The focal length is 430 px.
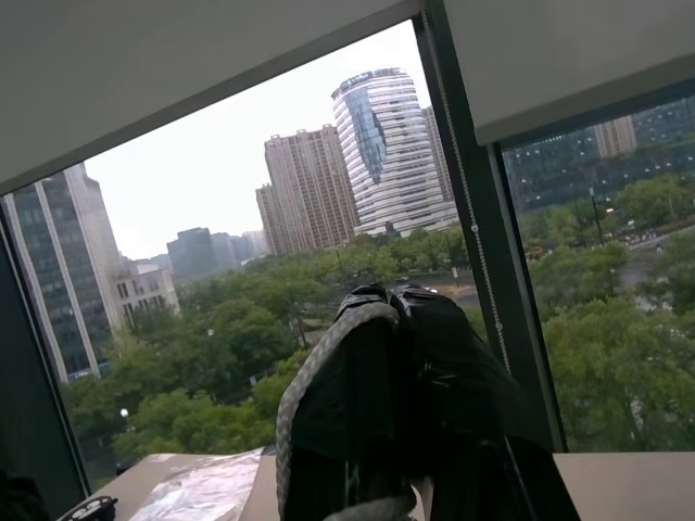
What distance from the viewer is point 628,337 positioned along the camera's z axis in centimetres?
75.4

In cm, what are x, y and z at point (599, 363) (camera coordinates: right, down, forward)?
(47.2, 18.7, 77.7)

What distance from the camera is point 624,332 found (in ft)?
2.47

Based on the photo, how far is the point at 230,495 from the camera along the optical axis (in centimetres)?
58.0

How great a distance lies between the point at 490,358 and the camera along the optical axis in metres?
0.07

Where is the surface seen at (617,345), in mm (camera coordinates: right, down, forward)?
(495, 153, 763)

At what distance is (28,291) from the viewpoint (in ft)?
3.95

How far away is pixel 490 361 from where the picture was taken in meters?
0.07

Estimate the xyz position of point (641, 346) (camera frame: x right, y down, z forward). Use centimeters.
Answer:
(53.3, 15.3, 75.3)

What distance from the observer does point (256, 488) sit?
589mm

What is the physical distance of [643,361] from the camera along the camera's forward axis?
757mm

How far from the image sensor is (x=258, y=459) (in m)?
0.68
